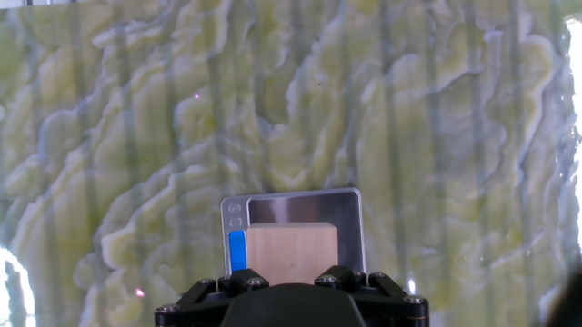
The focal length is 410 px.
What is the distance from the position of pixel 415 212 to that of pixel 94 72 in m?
0.322

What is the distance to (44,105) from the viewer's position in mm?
373

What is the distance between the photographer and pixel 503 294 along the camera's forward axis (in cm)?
39.4

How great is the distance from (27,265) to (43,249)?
0.83 inches

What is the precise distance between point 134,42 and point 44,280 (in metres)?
0.233

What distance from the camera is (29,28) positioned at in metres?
0.369

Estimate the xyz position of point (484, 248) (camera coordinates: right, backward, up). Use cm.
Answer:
(18.0, -39.1, -7.5)

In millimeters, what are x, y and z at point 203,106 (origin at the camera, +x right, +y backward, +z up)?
(-84, -377, 58)

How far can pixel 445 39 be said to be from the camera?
382mm

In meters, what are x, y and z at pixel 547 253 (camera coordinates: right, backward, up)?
(0.243, -0.394, -0.081)

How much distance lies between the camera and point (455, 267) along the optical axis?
39.1cm

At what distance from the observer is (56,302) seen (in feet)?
1.243

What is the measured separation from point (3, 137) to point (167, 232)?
17.1 centimetres

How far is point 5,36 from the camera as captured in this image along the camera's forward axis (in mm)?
368

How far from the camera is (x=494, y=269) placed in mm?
393

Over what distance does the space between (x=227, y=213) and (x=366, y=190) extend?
13.1 cm

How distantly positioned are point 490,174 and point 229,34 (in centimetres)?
27.6

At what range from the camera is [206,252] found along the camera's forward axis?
1.255ft
